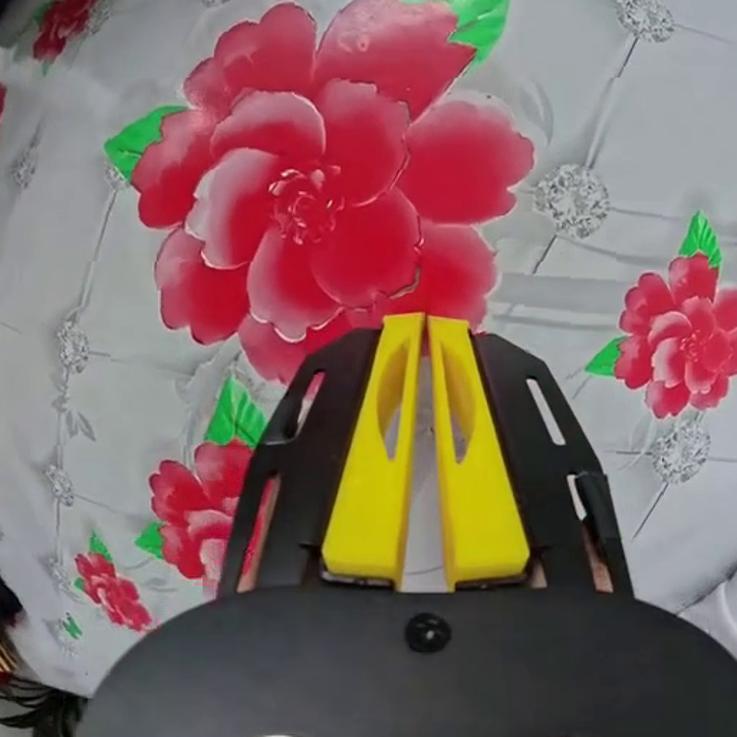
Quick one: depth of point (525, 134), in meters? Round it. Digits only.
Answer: 0.17
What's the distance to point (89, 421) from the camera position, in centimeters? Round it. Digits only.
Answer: 27
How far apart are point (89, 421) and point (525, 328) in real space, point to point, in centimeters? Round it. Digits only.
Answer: 31
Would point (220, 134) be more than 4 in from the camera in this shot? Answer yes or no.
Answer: yes
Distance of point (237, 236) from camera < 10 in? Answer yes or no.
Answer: yes
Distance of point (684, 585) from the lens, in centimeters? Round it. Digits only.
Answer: 20
